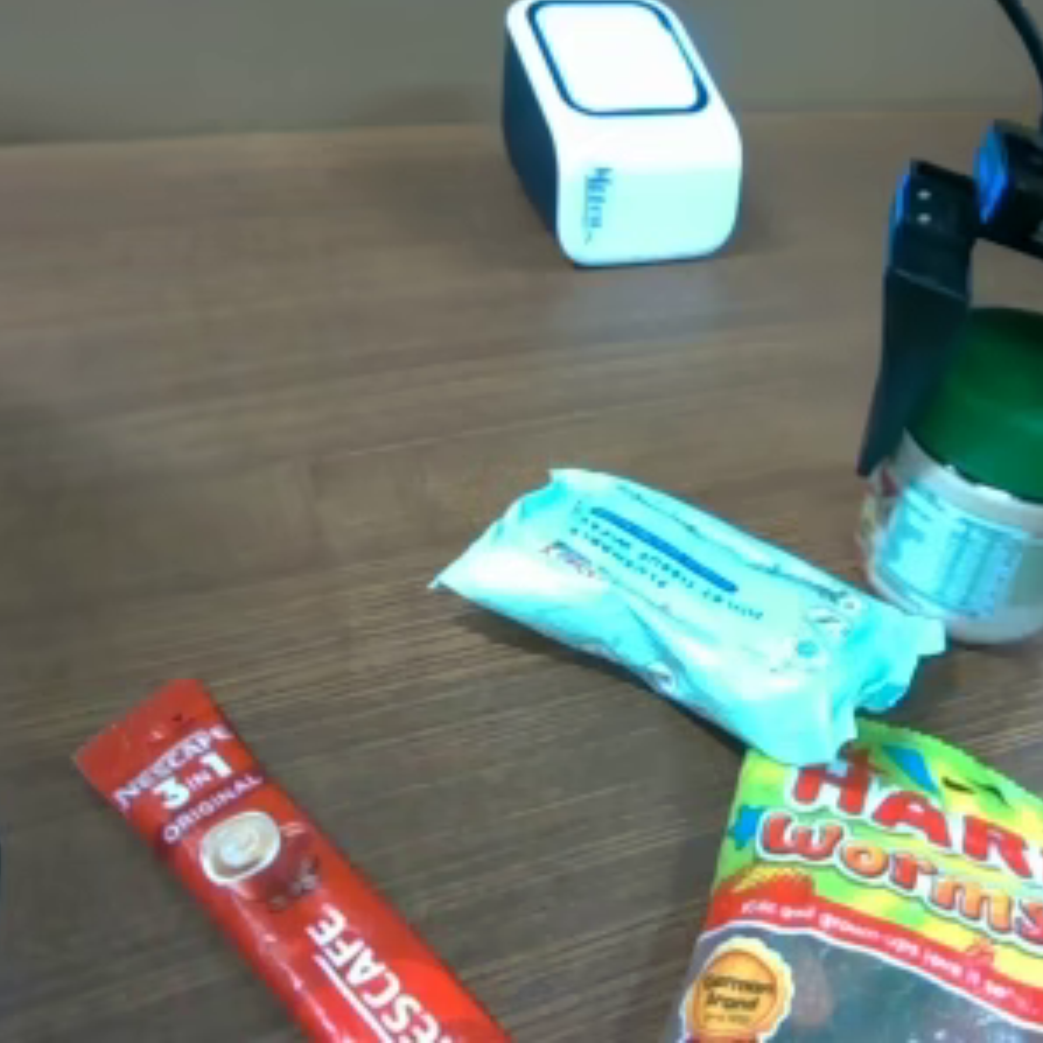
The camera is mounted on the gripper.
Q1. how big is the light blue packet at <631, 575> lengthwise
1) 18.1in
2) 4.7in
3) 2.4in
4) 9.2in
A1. 2

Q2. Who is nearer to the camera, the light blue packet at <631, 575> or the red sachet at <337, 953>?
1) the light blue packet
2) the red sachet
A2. 2

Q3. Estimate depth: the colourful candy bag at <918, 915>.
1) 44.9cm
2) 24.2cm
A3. 2

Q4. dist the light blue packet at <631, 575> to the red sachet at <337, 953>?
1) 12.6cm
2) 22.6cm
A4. 1

